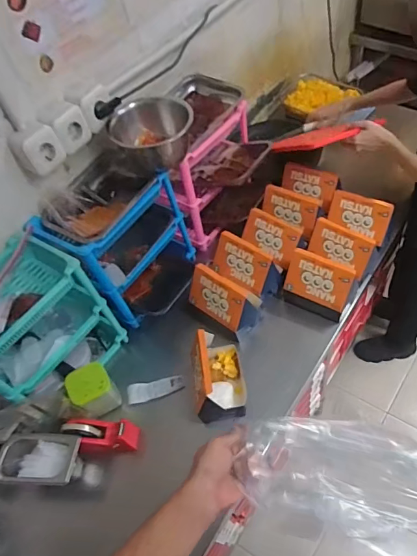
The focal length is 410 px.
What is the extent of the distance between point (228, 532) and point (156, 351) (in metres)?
0.61

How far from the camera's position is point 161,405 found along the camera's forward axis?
3.480 feet

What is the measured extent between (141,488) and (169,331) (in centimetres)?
45.0

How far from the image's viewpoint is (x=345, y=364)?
179.4 cm

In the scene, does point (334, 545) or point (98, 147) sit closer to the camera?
point (98, 147)

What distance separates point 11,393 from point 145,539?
1.883ft

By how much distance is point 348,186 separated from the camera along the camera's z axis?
149.1 cm

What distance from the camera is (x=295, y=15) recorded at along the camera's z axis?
1.62m

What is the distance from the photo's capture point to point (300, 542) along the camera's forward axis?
4.589 feet

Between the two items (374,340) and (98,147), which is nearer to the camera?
(98,147)

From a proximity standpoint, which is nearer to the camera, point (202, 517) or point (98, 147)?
point (202, 517)

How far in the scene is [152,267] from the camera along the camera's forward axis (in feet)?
4.08

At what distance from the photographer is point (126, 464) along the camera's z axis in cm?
101.6

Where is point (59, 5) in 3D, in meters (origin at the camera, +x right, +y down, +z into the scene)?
(-0.274, -0.508, 0.961)

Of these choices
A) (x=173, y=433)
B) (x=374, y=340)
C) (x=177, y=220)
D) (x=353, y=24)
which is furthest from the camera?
(x=353, y=24)

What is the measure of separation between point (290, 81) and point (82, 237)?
118.5cm

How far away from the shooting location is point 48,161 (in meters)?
0.99

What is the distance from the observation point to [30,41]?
94.1 centimetres

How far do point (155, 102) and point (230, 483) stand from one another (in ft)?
2.83

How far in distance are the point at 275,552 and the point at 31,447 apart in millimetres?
1035

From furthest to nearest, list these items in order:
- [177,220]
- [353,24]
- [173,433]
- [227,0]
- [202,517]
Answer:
[353,24]
[227,0]
[177,220]
[173,433]
[202,517]

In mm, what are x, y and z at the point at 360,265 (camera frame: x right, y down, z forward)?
(409, -27, 1073)

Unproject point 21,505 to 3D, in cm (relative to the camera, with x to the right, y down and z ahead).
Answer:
(-43.6, 53.8, 94.8)
